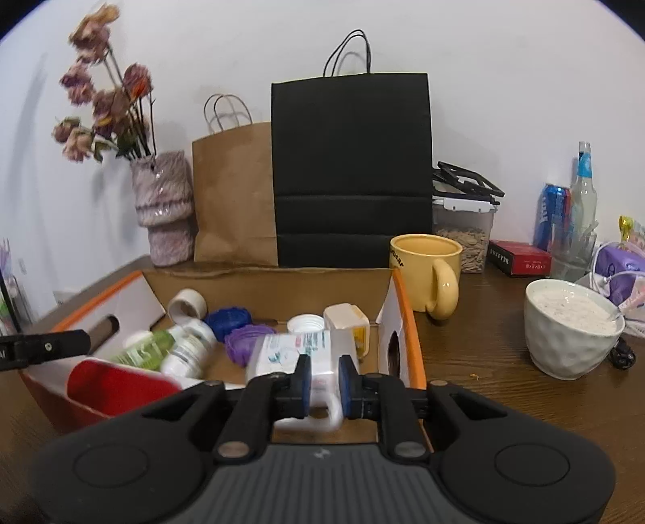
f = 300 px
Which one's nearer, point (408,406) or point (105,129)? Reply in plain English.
Point (408,406) is closer to the camera.
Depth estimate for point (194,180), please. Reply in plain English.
It's 569 millimetres away.
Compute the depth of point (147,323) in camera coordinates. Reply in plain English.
Estimated at 337 millimetres.
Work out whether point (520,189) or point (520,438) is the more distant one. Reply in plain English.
Probably point (520,189).
